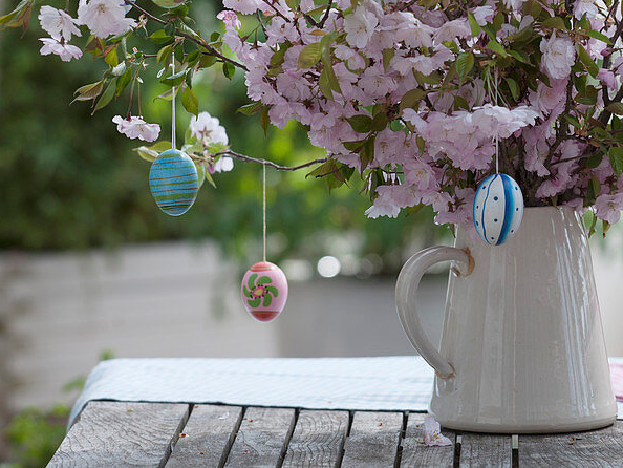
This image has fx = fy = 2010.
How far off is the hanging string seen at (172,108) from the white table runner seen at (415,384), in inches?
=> 13.9
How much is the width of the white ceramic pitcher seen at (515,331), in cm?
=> 18.3
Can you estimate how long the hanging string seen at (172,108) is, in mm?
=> 78
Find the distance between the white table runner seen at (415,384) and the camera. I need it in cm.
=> 186.9
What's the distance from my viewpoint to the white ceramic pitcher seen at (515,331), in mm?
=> 1650
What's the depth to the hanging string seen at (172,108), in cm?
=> 174.3
